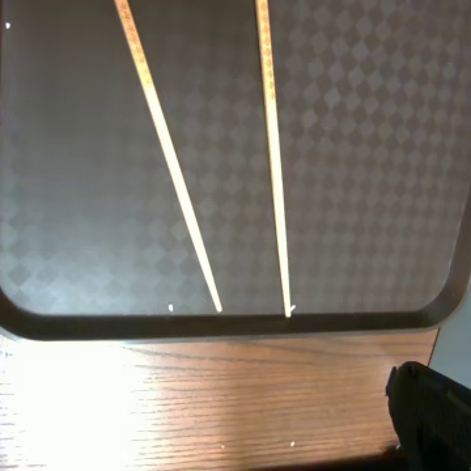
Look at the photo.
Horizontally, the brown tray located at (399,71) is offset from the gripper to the right.
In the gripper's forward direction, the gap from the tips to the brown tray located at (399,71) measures 282 mm.
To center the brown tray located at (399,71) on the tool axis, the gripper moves 164 mm right and 43 mm up.
